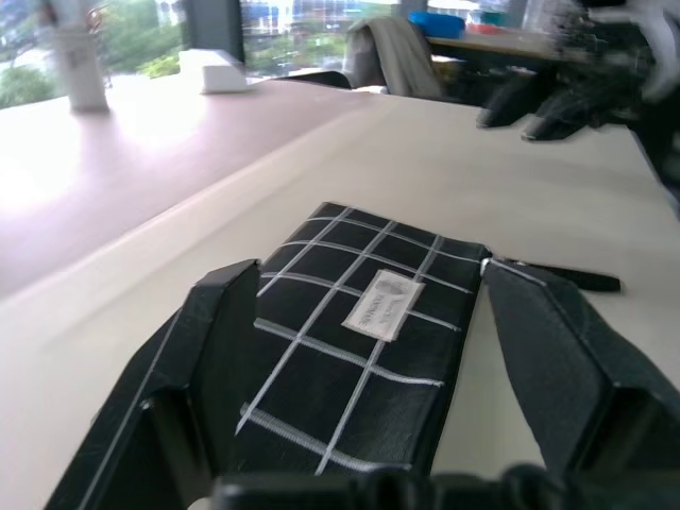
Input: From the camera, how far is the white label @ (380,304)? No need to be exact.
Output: 9 inches
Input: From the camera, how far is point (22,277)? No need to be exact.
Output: 10 inches
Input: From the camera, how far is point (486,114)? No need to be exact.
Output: 11 inches
